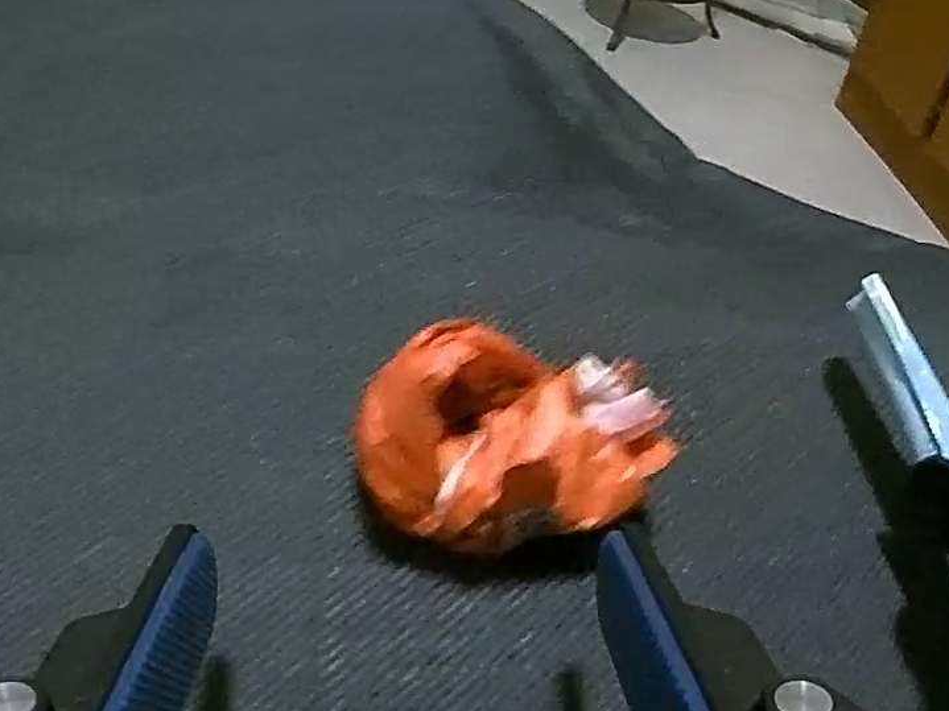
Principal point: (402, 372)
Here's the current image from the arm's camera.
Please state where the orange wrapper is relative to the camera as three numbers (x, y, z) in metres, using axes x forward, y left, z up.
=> (0.144, -0.013, -0.019)
